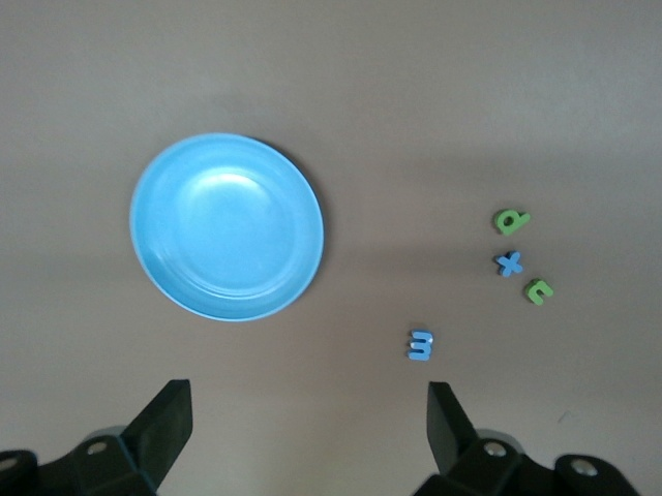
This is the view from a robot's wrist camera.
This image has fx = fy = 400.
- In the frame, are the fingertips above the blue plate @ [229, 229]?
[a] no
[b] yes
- a
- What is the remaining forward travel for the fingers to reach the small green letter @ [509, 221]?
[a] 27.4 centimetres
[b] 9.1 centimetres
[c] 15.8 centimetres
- a
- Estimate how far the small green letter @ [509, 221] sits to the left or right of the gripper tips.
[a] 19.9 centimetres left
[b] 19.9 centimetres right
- b
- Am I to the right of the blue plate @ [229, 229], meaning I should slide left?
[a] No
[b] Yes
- b
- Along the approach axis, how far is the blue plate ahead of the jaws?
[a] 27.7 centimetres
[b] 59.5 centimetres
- a
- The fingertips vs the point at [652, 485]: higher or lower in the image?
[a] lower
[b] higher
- b
